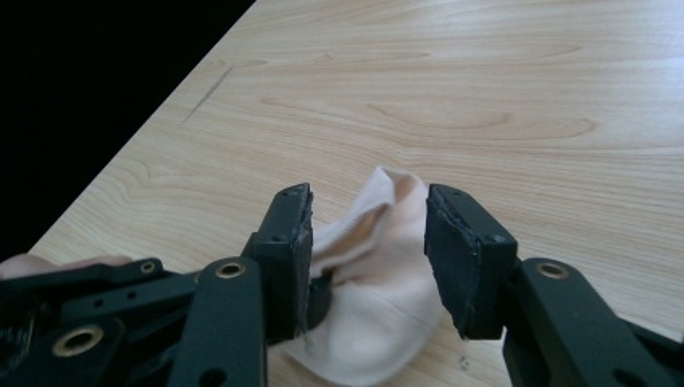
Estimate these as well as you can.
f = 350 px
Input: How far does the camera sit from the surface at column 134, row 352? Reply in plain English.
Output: From the viewpoint of this photo, the surface at column 134, row 352 is 6.1 centimeters away.
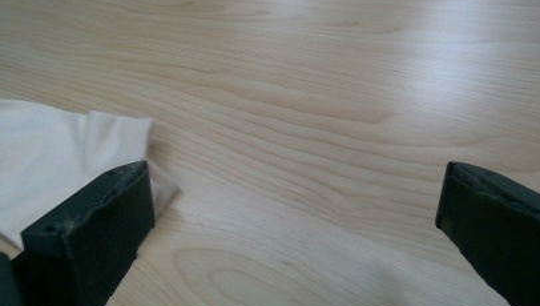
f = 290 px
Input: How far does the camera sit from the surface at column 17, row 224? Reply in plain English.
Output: From the viewpoint of this photo, the surface at column 17, row 224 is 16.0 centimeters away.
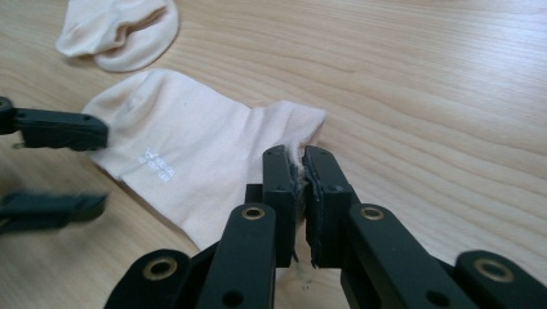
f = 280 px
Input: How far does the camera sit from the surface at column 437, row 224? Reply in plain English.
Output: From the viewpoint of this photo, the surface at column 437, row 224 is 12.5 centimeters away.
